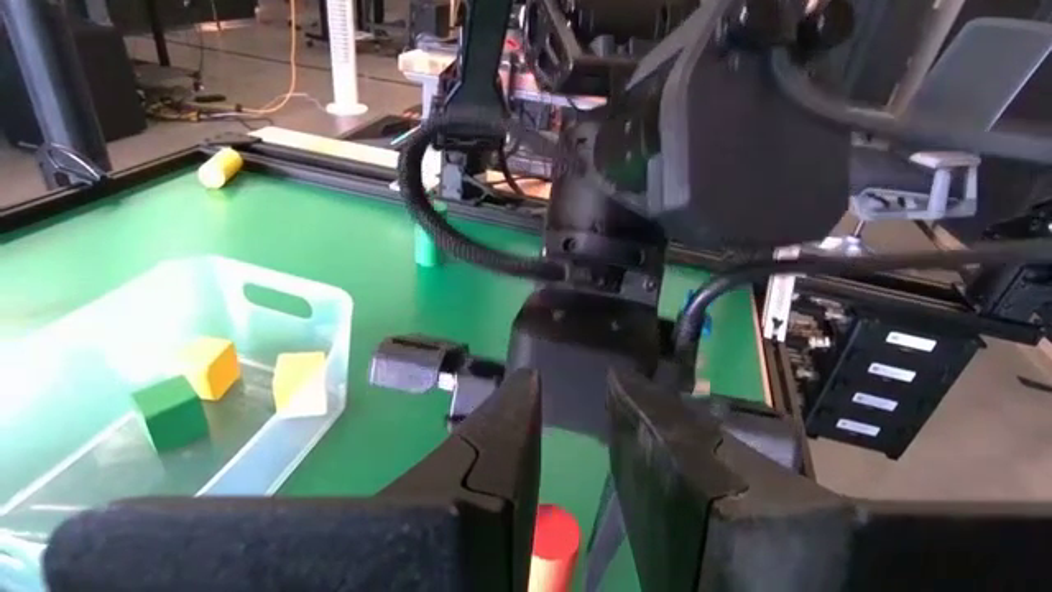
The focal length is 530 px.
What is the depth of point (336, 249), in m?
0.550
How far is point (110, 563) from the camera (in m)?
0.036
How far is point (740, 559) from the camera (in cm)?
5.2
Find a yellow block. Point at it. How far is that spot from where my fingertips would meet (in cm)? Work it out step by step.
Where the fingertips would meet: at (578, 393), depth ≈ 11.0 cm
Yellow block: at (209, 367), depth ≈ 34.3 cm
Forward = object depth - fingertip depth = 34.3 - 11.0 = 23.3 cm
Right of the fingertips ≈ -21.7 cm
Down from the fingertips ≈ 2.4 cm
Distance = √(forward² + right² + down²) = √(23.3² + (-21.7)² + 2.4²) = 31.9 cm
